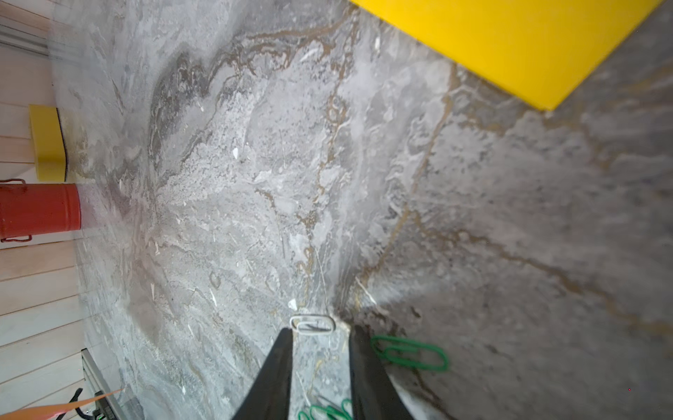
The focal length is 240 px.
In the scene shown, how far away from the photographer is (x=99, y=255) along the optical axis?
397 millimetres

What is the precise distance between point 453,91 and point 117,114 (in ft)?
1.15

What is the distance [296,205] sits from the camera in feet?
0.37

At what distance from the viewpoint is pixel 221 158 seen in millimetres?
150

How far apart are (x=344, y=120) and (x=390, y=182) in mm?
30

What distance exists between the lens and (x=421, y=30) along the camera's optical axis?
73 millimetres

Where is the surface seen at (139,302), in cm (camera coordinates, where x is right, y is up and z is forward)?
(-21.9, -10.7, 28.1)

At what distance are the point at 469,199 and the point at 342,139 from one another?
5.0cm

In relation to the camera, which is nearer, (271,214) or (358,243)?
(358,243)

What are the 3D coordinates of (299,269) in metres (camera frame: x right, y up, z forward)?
(-0.012, -0.029, 0.116)

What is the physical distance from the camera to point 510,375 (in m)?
0.07

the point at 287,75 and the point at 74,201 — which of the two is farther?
the point at 74,201

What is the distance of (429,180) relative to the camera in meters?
0.08

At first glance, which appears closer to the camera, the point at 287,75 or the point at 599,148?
the point at 599,148

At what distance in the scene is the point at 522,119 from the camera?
62 mm

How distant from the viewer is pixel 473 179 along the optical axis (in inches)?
2.76

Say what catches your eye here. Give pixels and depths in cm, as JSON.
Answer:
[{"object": "silver paperclip", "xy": [312, 323], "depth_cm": 11.4}]

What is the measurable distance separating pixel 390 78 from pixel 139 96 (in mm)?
253
